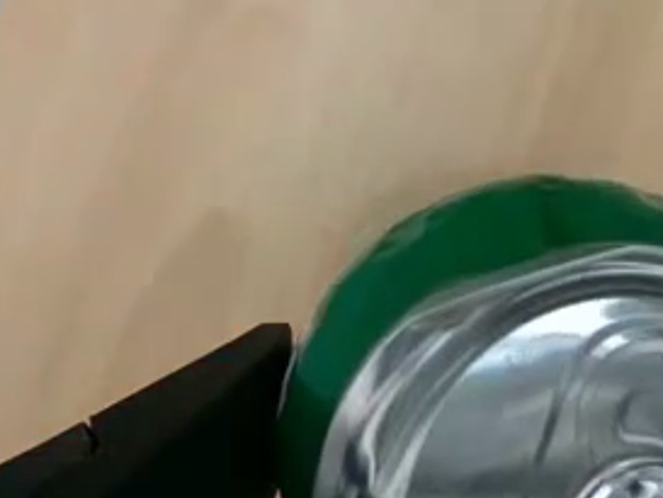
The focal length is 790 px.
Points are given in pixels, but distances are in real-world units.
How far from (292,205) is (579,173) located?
0.076 metres

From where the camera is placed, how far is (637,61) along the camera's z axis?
0.649 ft

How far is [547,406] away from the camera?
0.084 meters

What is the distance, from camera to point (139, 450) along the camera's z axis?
73mm

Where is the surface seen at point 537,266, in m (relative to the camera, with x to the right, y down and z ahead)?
(0.022, 0.002, 0.083)

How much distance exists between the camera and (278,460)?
0.097m

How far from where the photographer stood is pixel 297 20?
20.1 centimetres

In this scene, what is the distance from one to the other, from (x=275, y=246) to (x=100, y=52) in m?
0.064

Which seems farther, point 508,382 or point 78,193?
point 78,193

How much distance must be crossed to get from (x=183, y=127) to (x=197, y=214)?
0.87 inches

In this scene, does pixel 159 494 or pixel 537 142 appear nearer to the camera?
pixel 159 494

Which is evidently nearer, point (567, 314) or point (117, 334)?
point (567, 314)

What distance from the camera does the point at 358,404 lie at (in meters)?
0.087

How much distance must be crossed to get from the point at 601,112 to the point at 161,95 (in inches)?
4.45

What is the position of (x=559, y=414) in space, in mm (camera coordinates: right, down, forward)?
(25, 18, 84)

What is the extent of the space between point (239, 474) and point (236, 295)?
0.122m

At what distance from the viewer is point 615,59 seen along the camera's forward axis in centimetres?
19.8

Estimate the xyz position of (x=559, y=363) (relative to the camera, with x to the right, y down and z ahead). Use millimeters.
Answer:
(25, 12, 83)

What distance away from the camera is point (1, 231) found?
0.210 m

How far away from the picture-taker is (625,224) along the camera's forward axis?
0.284ft
